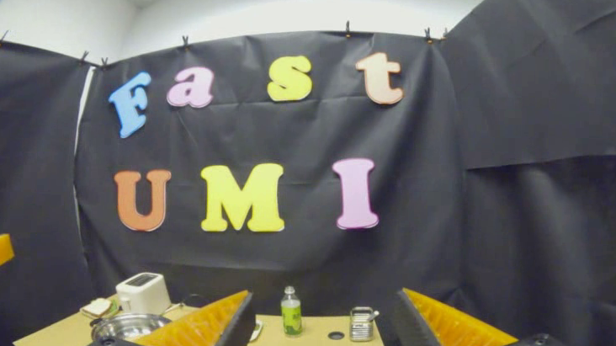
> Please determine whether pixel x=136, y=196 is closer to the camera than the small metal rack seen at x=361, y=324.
no
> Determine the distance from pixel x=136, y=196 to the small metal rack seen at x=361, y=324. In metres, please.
1.077m
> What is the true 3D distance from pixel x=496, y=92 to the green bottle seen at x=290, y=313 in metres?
1.119m
